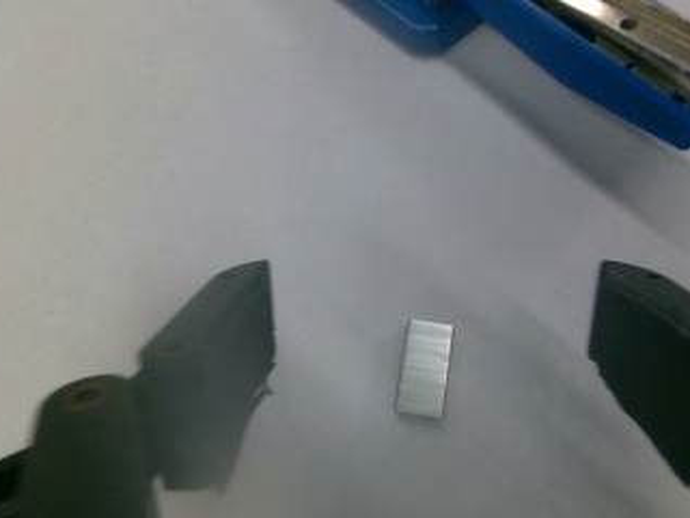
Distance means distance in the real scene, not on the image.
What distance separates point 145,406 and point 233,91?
0.133m

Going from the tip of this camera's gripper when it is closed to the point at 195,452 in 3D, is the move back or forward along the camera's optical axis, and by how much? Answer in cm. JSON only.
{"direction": "back", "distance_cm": 4.4}

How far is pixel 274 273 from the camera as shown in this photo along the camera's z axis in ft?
0.480

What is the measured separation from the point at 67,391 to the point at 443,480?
92 millimetres

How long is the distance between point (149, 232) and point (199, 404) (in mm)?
106

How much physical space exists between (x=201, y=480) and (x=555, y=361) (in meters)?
0.095

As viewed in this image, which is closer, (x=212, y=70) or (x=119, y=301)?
(x=119, y=301)

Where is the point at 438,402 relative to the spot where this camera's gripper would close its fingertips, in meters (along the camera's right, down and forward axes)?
(0.006, 0.032, 0.012)

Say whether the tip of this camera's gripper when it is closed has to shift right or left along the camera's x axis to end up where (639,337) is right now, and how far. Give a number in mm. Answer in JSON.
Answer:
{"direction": "right", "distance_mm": 29}

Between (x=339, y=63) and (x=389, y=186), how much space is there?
5.3cm

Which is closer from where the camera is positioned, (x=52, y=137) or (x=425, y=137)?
(x=425, y=137)

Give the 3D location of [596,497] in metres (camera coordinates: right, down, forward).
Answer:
(0.063, 0.060, 0.111)

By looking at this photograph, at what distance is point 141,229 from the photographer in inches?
6.28

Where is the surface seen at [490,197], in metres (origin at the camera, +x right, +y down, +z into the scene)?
(0.045, -0.019, 0.141)

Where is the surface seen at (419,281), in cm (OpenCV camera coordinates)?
(2.2, 0.7, 13.7)

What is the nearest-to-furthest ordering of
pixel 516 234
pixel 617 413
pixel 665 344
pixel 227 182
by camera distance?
1. pixel 665 344
2. pixel 617 413
3. pixel 516 234
4. pixel 227 182

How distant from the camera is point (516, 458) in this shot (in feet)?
0.386

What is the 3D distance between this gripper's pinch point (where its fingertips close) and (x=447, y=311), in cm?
2.6

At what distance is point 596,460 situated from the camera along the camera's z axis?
4.48 inches

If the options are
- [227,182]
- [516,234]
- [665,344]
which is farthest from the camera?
[227,182]

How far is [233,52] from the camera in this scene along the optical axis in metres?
0.177

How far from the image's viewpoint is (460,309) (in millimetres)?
132

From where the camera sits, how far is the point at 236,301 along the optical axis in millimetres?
81

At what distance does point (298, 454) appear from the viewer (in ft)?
0.421

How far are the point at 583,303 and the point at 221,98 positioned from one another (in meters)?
0.139

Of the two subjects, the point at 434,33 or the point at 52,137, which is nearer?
the point at 434,33

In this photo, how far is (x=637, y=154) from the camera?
5.38 inches
